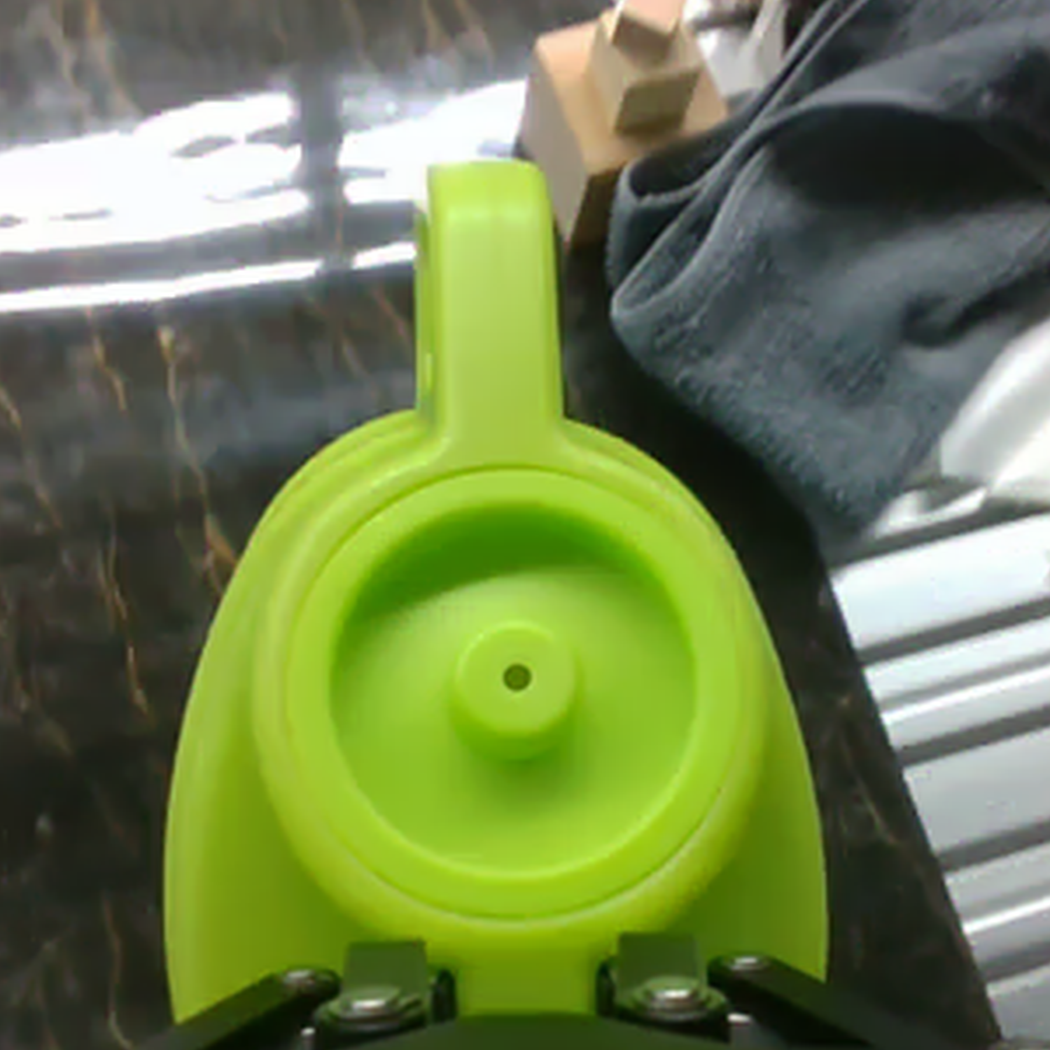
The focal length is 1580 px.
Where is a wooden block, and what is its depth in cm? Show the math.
Location: (582, 148)
Edge pixels: (537, 47), (641, 157)
Span in pixels = sqrt((641 - 537)^2 + (157 - 47)^2) = 151 px
True span: about 5.8 cm
Depth = focal length * true span / span in pixels = 1580 * 5.8 / 151 = 60.7 cm
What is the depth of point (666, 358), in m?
0.559
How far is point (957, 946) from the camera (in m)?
0.570
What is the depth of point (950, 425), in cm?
61.9
